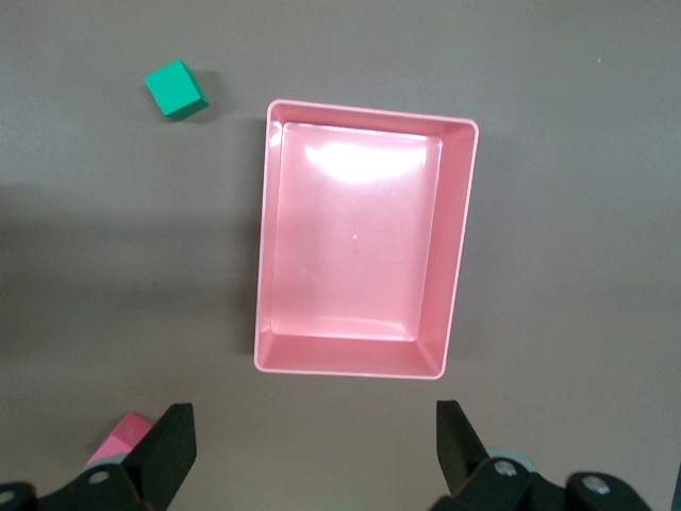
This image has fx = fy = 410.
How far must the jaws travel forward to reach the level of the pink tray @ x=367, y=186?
0.418 m.
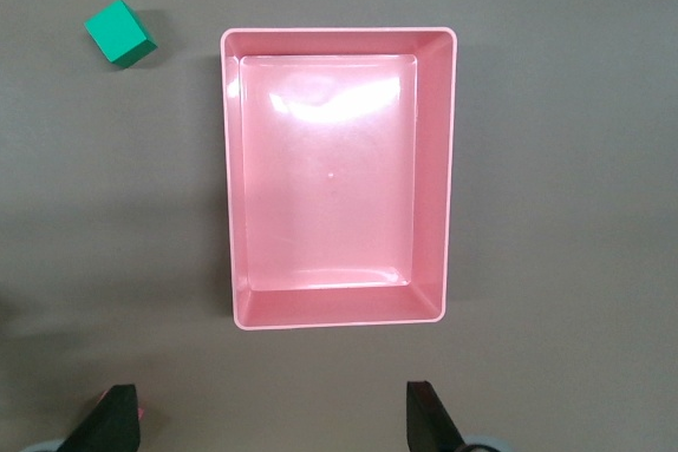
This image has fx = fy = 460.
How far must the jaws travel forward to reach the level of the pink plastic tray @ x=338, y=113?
0.421 m.
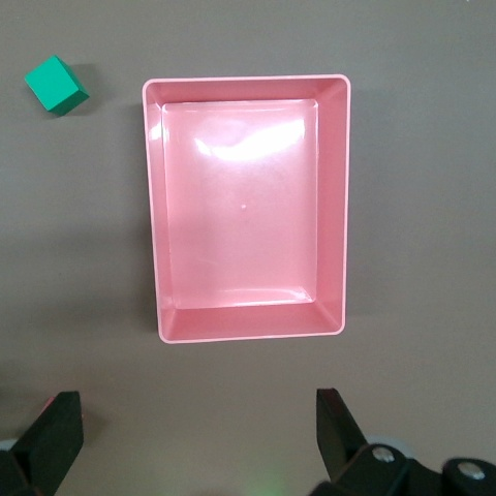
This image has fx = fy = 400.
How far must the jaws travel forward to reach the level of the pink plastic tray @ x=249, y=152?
0.419 m.
